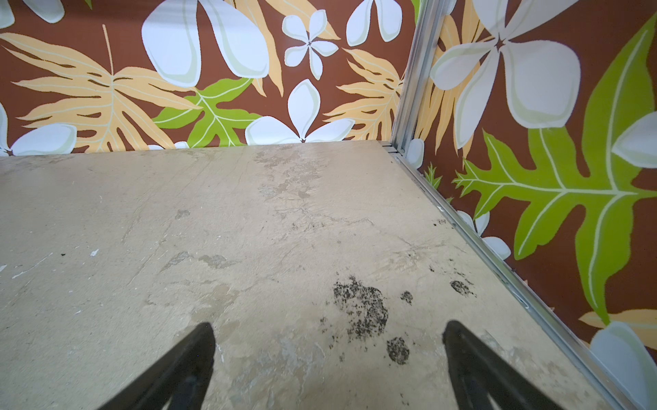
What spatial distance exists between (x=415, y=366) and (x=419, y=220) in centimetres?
17.0

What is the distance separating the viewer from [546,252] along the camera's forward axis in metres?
0.273

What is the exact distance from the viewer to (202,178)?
1.152 feet

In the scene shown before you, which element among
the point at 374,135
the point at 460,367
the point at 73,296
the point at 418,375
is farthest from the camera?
the point at 374,135

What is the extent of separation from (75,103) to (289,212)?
1.327 ft

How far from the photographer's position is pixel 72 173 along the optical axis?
1.123 feet

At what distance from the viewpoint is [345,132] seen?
51.1cm

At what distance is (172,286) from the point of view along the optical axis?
0.711 feet

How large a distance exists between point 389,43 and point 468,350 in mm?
486

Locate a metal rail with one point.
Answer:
(472, 237)

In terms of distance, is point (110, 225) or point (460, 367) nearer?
point (460, 367)

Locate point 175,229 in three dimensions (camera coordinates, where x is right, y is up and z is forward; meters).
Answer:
(-0.178, -0.029, 0.270)

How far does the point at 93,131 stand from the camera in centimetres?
40.5

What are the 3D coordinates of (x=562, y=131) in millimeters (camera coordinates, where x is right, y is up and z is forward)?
(250, 72, 247)

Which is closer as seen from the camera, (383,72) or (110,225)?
(110,225)

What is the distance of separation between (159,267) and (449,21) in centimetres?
53.5

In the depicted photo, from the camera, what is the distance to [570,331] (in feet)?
0.823

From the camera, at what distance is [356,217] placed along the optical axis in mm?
306
